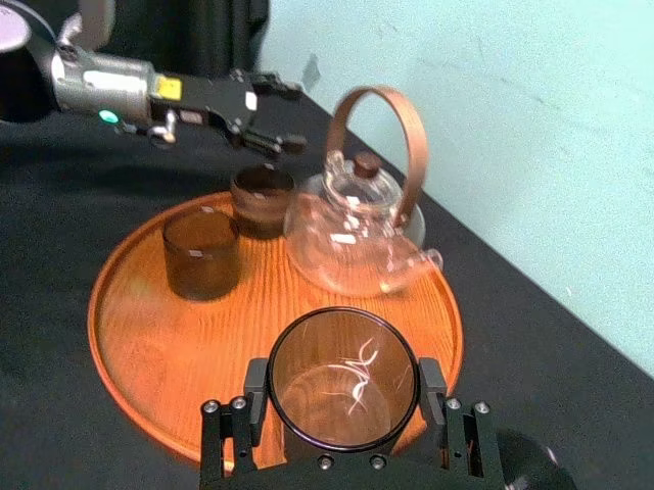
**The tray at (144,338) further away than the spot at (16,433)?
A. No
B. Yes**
B

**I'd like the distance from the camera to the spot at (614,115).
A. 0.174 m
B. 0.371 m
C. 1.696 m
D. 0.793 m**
B

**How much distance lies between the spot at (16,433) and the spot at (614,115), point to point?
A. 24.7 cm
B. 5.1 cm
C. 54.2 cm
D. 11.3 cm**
C

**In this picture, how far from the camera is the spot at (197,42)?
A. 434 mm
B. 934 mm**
B

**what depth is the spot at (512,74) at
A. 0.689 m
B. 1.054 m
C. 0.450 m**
C

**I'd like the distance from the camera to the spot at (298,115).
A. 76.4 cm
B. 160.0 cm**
A

